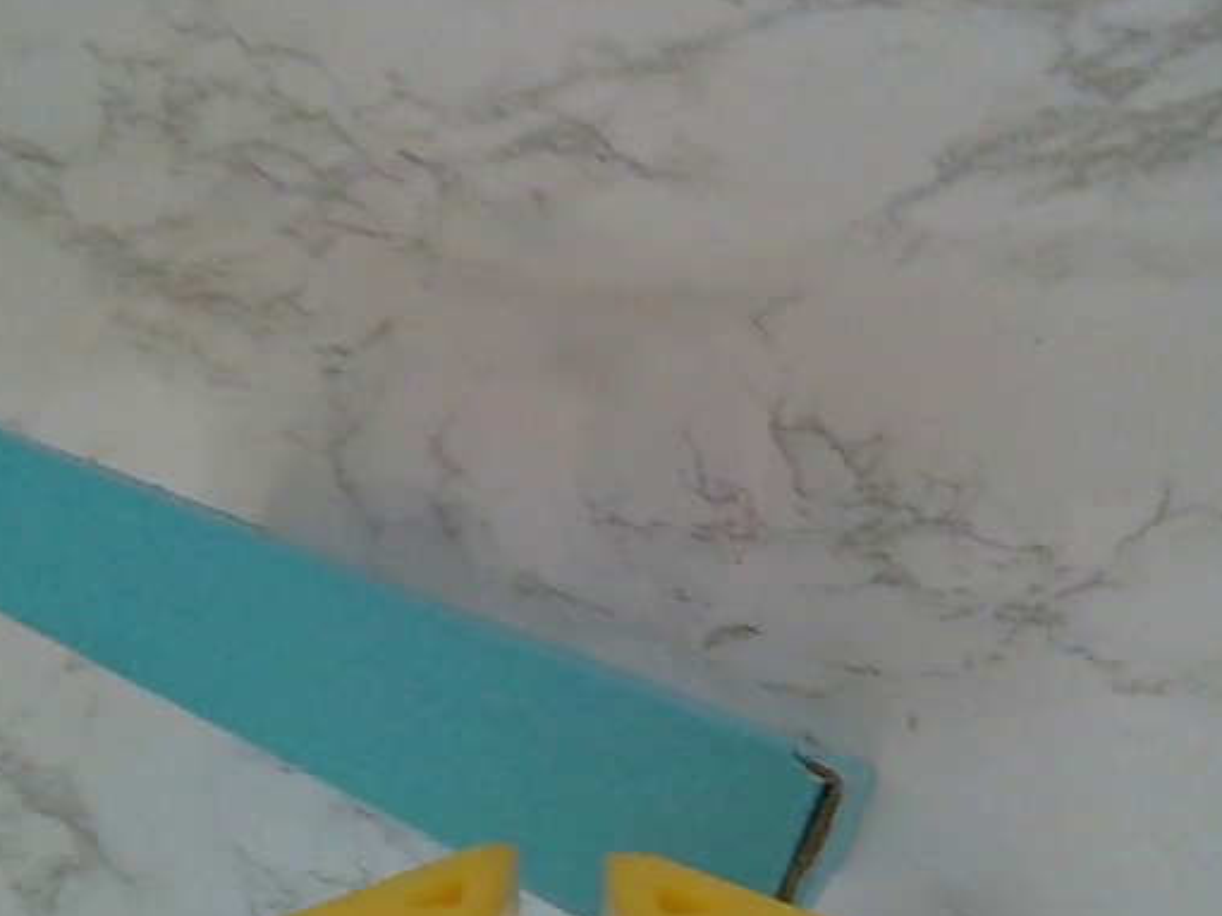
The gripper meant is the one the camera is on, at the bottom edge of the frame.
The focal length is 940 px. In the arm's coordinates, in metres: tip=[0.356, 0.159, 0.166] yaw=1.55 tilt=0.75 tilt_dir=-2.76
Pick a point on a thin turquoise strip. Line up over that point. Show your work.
Thin turquoise strip: pixel (465, 728)
Where the gripper would land: (781, 823)
Gap right in the picture ≈ -0.023 m
Gap up in the picture ≈ 0.018 m
Picture right, in the arm's axes = (cos(yaw), sin(yaw)) = (cos(1.55), sin(1.55)) = (0.021, 1.000)
Picture up, in the arm's axes = (-sin(yaw), cos(yaw)) = (-1.000, 0.021)
Move = gap right · picture right + gap up · picture up = -0.023 · (0.021, 1.000) + 0.018 · (-1.000, 0.021) = (-0.018, -0.023) m
Goal = tip + move = (0.356, 0.159) + (-0.018, -0.023) = (0.338, 0.136) m
Length of the move = √((-0.018)² + (-0.023)²) = 0.029 m
Lined up before the move (within 0.02 m)? 0.029 ≥ 0.02, so no
